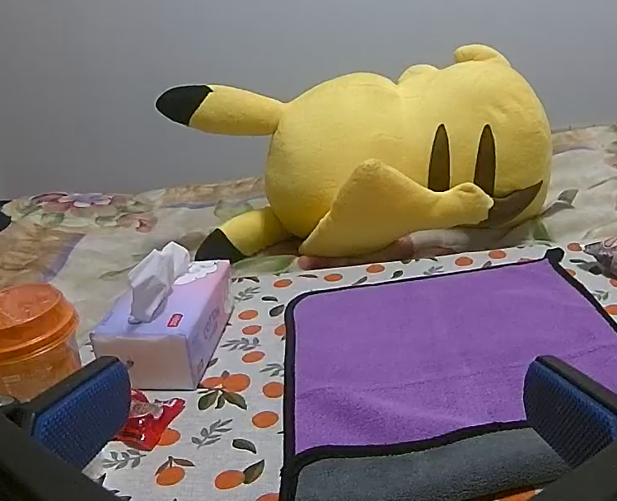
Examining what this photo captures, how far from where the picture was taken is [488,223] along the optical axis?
0.766 meters

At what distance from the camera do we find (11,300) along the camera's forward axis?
380 millimetres

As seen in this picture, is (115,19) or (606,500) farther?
(115,19)

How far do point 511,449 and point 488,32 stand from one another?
1.628m

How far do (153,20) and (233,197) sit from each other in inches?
37.67

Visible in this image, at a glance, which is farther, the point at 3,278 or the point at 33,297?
the point at 3,278

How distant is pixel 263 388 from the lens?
0.501 m

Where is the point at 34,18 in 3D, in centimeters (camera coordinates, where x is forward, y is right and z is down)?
(173.0, -89.0, -73.2)

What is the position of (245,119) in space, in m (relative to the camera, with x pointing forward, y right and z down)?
(0.779, -0.083, -0.169)

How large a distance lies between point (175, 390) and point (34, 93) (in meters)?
1.652

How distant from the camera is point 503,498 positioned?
0.345 m

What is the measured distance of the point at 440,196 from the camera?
71.5 cm

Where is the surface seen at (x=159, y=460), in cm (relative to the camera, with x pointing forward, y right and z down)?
(42.5, -11.0, 15.5)

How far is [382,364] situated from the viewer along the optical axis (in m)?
0.507

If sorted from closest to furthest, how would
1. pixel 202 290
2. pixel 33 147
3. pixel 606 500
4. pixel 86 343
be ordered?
pixel 606 500
pixel 202 290
pixel 86 343
pixel 33 147

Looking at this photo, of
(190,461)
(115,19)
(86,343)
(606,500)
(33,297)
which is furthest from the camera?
(115,19)

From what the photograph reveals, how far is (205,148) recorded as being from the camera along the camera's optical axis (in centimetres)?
188.4

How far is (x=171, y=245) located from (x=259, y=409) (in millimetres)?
189

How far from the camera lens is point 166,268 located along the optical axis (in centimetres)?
52.2

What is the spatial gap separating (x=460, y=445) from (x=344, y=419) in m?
0.096

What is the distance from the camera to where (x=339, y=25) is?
1.733m

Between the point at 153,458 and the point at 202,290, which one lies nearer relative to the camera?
the point at 153,458

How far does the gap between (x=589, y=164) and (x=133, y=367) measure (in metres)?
0.829
